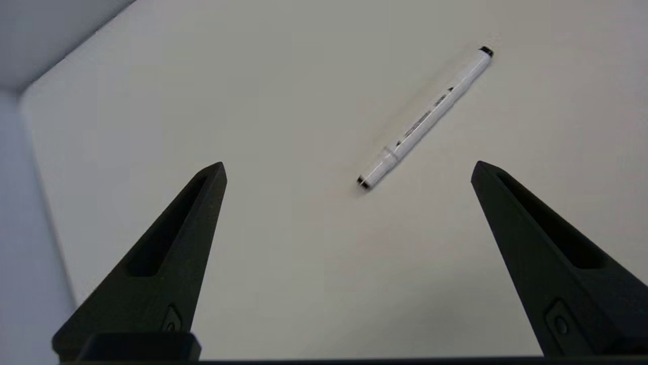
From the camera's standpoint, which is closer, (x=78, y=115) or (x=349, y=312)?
(x=349, y=312)

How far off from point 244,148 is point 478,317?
0.250 m

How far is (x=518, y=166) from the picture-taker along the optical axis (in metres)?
0.252

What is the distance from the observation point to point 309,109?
0.309m

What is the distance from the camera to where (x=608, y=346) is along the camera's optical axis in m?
0.062

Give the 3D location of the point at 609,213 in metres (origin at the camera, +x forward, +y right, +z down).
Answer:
(0.231, 0.200, 0.019)

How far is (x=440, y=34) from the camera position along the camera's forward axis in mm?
287

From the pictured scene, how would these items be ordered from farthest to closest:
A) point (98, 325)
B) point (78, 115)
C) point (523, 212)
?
1. point (78, 115)
2. point (523, 212)
3. point (98, 325)

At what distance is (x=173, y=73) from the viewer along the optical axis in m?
0.361

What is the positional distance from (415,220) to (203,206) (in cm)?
20.2

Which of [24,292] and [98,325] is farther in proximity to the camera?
[24,292]

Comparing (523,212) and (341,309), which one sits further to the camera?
(341,309)

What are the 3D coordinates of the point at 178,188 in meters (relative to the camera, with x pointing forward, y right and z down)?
(0.333, -0.153, 0.002)

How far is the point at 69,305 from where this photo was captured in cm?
33.9

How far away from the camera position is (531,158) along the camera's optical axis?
0.822 ft

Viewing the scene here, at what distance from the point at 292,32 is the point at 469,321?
0.306m

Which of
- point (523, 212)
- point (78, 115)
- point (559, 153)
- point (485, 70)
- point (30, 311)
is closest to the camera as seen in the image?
point (523, 212)

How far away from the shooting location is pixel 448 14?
28.8 centimetres

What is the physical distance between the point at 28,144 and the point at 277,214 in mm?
347

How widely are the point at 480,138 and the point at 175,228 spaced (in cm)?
24.5

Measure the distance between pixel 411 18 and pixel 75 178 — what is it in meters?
0.404

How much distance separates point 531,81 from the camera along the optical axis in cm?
26.0

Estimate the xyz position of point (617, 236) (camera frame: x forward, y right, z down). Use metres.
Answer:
(0.227, 0.203, 0.035)
